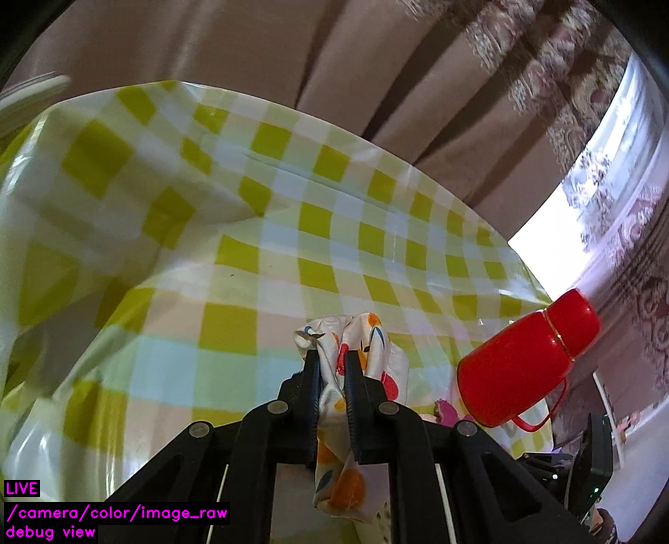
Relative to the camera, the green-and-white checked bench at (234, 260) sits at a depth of 30.0 centimeters.
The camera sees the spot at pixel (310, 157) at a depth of 39.4 centimeters.
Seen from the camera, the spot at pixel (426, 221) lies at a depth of 52.4 centimeters.
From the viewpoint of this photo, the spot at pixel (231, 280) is 27.8 centimeters away.
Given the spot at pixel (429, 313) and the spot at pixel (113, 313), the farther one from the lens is the spot at pixel (429, 313).
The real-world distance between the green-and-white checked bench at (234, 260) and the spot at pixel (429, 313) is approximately 32.7 centimeters.
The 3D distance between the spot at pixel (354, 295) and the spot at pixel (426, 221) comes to 28.3 centimeters.
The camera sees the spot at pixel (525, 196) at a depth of 50.3 centimeters.
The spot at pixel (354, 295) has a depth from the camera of 36.6 centimeters.
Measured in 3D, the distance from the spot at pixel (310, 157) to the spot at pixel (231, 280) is 25.3 centimeters.
